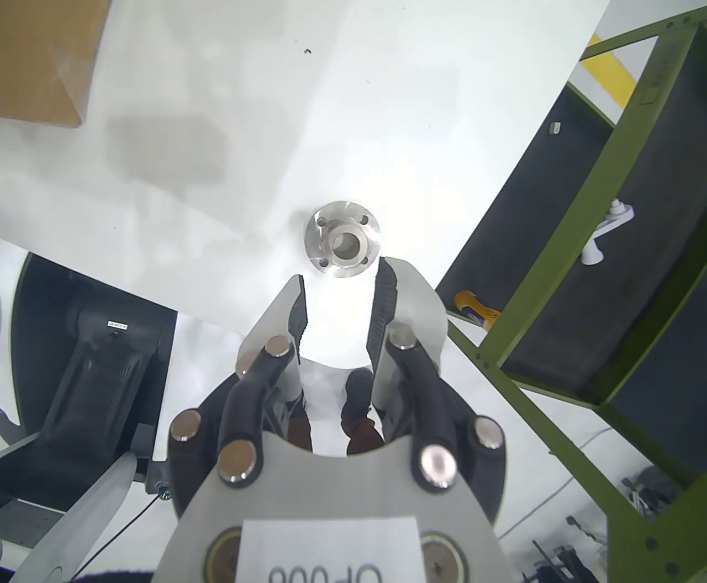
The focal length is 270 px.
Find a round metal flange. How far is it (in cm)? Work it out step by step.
Pixel: (342, 236)
Edge pixels: (342, 201), (342, 277)
Apparent span = 277 - 201 = 76 px
Physical span: about 5.6 cm
Distance from the camera = focal length * physical span / apparent span = 270 * 5.6 / 76 = 19.9 cm
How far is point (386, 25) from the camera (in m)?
0.153
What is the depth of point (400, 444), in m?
0.061
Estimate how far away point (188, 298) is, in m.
0.205
